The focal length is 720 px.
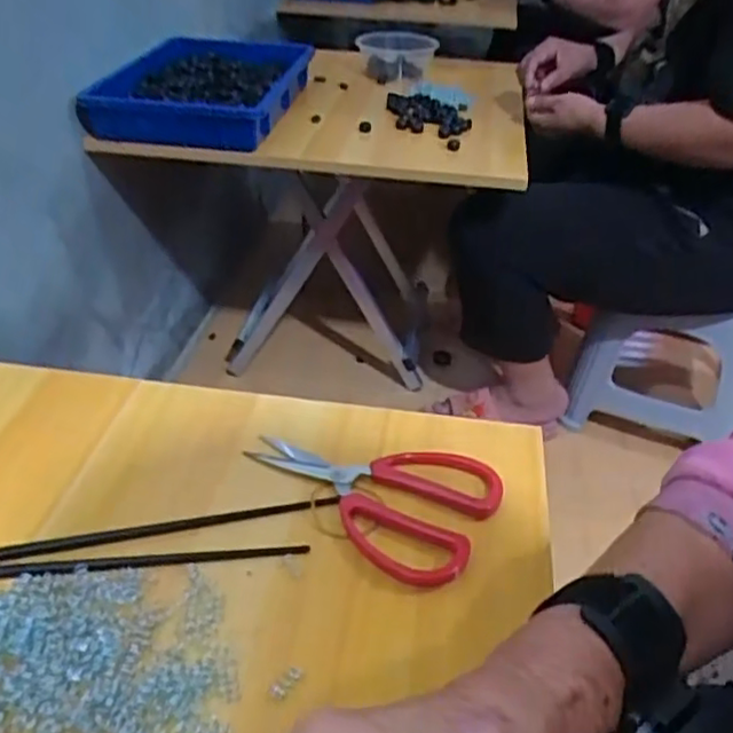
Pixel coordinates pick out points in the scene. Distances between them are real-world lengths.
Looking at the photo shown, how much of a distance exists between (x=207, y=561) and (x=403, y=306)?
112.6 cm

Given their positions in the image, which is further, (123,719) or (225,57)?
(225,57)

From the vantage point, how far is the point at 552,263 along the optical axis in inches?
44.75

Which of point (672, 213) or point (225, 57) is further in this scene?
point (225, 57)

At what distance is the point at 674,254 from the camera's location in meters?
1.039

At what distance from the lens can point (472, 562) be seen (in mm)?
413

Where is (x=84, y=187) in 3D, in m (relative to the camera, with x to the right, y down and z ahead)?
(-0.394, -0.250, 1.006)

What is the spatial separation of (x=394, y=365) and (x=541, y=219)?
16.98 inches

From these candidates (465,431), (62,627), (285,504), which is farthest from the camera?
(465,431)

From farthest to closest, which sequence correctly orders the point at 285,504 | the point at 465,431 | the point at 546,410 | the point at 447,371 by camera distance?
the point at 447,371 → the point at 546,410 → the point at 465,431 → the point at 285,504

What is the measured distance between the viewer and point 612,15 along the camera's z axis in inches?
68.78

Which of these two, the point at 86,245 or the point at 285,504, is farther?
the point at 86,245

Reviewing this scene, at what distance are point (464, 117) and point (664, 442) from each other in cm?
66.5

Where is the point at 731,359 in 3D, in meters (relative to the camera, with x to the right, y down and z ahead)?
(0.579, -0.012, 1.146)

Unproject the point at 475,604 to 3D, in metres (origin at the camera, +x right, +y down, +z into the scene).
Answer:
(0.060, 0.130, 0.395)

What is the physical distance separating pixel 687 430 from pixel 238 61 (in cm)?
98.5

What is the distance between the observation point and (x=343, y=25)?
1965mm

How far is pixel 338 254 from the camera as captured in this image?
1.275 metres

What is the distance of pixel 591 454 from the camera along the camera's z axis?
127.3 cm

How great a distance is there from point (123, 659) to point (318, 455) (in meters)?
0.183

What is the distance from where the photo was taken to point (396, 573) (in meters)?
0.401

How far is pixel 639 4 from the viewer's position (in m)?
1.739

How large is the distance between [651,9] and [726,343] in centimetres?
108.4
